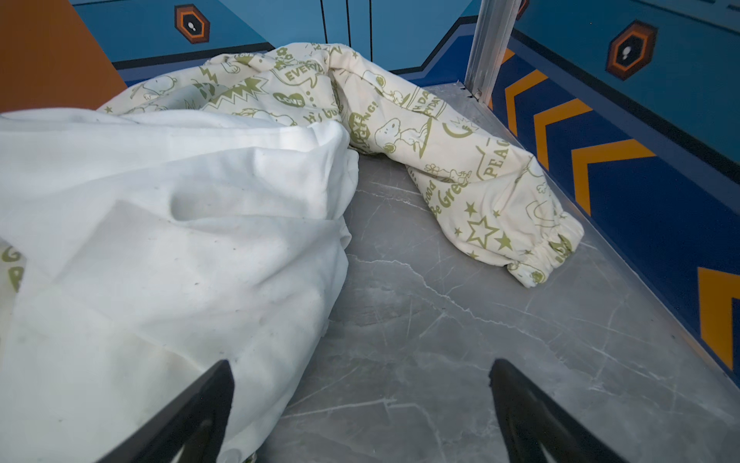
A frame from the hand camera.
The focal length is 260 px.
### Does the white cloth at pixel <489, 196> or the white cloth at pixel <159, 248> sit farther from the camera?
The white cloth at pixel <489, 196>.

